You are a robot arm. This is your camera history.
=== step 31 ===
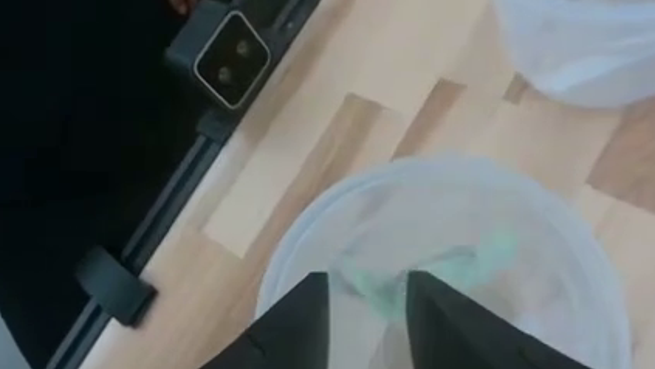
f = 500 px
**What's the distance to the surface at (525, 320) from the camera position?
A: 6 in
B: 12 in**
A

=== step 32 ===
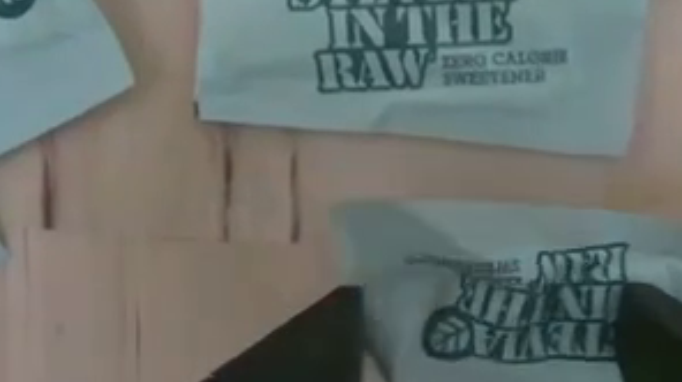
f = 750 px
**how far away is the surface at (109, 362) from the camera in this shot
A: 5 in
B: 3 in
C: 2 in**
A

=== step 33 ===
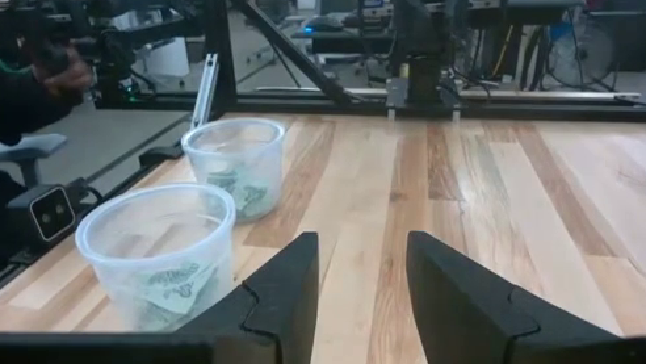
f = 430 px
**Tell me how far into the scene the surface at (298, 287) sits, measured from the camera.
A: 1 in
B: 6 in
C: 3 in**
C

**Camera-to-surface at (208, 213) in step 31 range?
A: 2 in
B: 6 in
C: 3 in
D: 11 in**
D

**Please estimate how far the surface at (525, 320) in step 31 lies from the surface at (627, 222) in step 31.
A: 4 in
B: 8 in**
A

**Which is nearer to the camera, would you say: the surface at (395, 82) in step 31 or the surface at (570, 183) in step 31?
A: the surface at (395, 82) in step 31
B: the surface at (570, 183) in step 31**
B

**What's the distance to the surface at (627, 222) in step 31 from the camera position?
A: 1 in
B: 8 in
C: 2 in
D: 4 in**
B

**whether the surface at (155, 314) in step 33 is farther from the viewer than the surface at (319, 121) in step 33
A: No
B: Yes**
A

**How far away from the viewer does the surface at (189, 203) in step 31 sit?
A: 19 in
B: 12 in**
B

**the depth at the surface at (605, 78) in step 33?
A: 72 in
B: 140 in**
B

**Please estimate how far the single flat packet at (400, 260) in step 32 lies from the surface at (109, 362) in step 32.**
2 in

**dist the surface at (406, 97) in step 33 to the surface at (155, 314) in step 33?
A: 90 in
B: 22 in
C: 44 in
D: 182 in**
B

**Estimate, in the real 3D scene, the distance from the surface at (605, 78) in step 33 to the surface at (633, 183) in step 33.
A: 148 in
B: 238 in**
A

